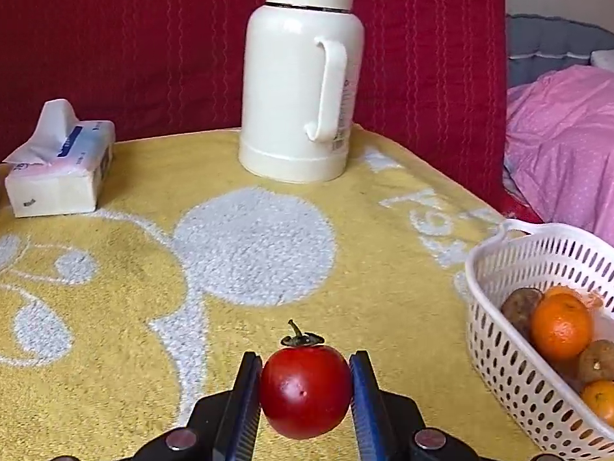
I want a half-size crop that includes the tissue pack. Which half do I discard, right or left? right
With only rightward moves allowed in the camera's view, which of the tissue pack or the small red tomato @ (307, 379) should be moved to close the gap between them? the tissue pack
